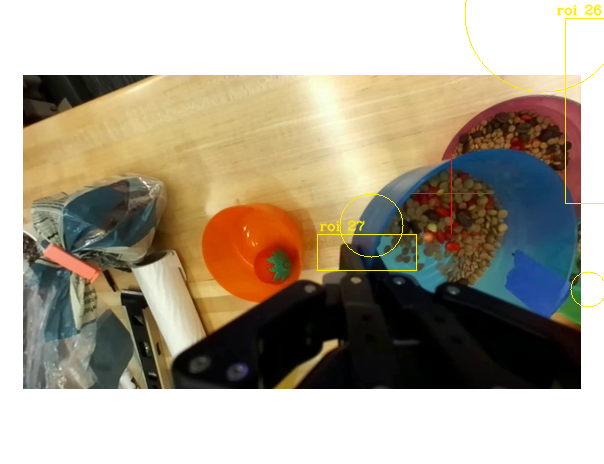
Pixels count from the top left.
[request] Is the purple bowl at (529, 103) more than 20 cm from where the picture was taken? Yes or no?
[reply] Yes.
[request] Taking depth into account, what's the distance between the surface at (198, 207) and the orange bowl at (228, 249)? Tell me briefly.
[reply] Best guess: 6.8 cm.
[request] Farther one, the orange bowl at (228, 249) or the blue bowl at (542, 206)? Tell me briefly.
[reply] My answer is the orange bowl.
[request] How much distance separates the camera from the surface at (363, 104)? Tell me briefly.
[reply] Maybe 31.0 cm.
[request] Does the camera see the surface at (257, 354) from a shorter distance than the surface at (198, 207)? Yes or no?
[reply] Yes.
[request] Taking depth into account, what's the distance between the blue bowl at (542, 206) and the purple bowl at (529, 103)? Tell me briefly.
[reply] About 12.9 cm, straight-line.
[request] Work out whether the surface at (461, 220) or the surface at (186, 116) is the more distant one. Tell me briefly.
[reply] I'd go with the surface at (186, 116).
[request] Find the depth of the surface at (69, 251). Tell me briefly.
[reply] Close to 34.1 cm.
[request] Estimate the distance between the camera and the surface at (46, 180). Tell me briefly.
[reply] Looks like 45.9 cm.
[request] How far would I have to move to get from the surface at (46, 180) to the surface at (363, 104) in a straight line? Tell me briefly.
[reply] ~45.4 cm
